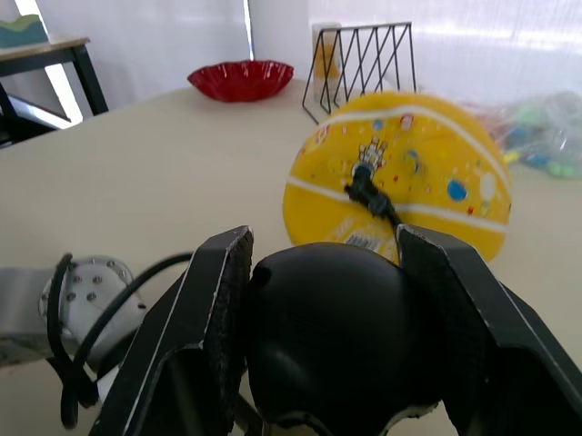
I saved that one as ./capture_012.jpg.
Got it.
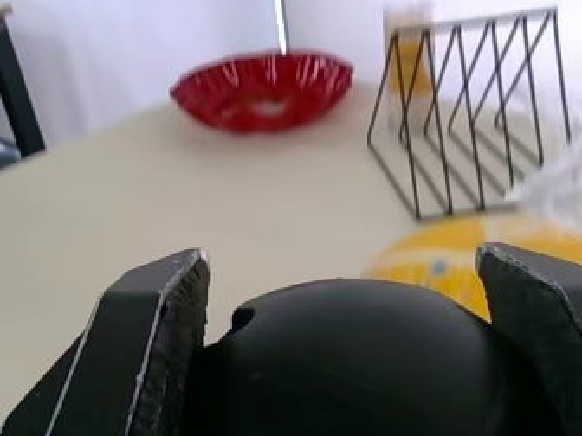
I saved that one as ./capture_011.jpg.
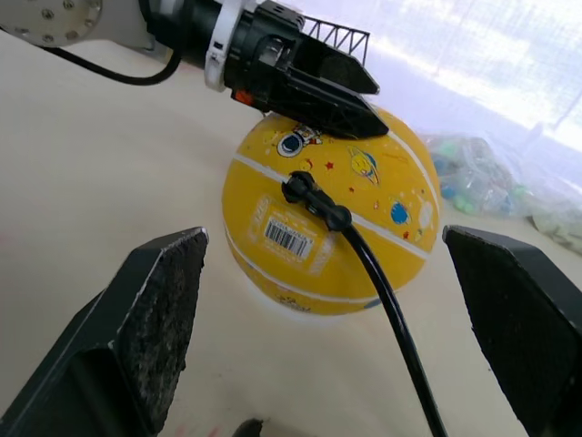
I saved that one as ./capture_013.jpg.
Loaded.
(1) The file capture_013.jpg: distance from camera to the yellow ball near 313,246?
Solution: Roughly 22.2 cm
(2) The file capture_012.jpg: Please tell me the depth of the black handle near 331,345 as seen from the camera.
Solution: Roughly 6.4 cm
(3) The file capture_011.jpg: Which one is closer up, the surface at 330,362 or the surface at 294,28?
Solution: The surface at 330,362
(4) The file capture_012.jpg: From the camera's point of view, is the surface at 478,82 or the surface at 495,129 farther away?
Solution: The surface at 478,82
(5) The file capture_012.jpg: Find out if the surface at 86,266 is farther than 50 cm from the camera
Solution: No
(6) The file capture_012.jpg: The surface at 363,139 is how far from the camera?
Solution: Roughly 25.2 cm
